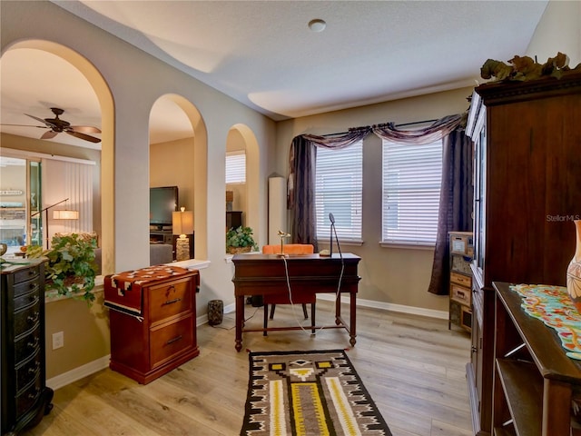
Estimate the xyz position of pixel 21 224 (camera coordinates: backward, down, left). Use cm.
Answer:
(-543, 13, 523)

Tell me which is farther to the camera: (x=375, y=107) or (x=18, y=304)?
(x=375, y=107)

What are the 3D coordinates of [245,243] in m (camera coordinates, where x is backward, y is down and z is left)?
(-3.79, 0.35, 0.61)

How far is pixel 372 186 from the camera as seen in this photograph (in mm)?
3803

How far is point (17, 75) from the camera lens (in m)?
3.16

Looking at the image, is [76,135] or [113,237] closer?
[113,237]

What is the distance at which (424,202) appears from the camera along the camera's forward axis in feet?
11.6

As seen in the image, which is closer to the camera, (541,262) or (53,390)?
(541,262)

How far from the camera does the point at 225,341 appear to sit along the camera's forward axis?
2779mm

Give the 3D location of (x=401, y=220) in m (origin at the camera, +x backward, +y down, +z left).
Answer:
(-3.66, 0.03, -1.46)

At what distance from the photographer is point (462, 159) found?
3.20m

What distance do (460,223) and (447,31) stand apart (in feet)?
6.46

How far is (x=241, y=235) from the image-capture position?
3.80 m

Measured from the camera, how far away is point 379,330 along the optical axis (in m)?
3.05

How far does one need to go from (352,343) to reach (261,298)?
1.53 metres

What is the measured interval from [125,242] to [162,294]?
624 mm

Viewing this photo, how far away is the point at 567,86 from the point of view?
1.21 meters

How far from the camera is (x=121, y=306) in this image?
2.17 meters

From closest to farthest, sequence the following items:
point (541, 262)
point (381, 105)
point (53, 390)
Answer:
1. point (541, 262)
2. point (53, 390)
3. point (381, 105)

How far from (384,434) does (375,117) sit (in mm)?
3469

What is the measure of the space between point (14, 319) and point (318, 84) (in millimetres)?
3299

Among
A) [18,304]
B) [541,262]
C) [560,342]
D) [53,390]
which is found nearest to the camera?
[560,342]

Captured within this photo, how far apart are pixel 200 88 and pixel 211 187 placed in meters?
1.12
